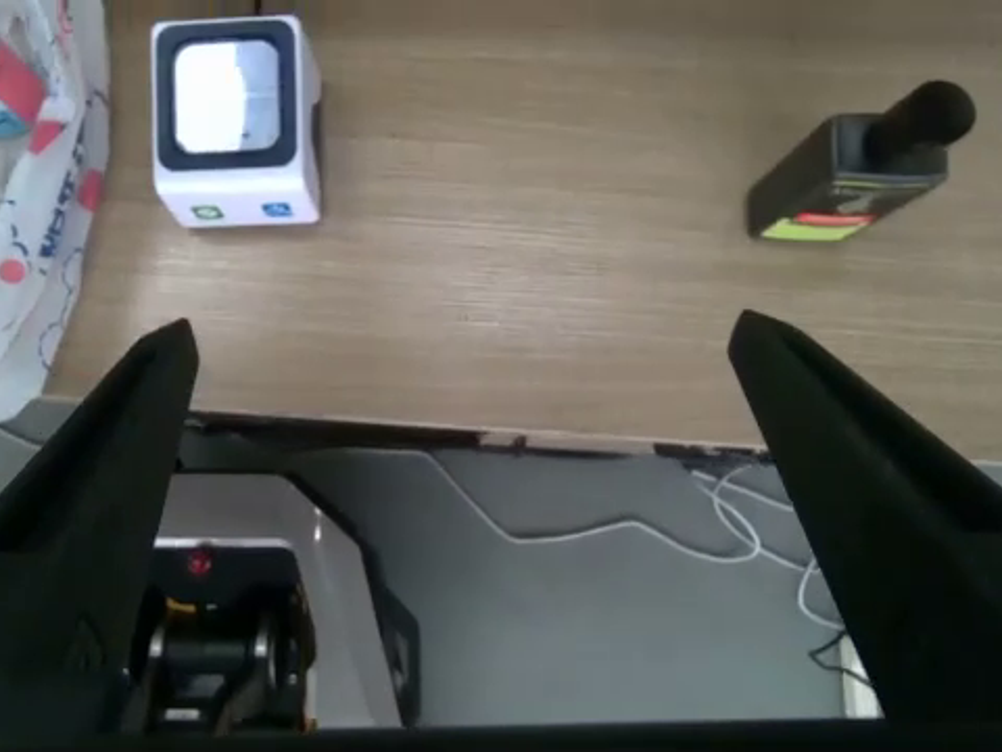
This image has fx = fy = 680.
Prompt: How long is it, the black bottle at 865,163, in mm?
Response: 133 mm

Prompt: please estimate depth for the black bottle at 865,163
In mm, please.
Response: 349 mm

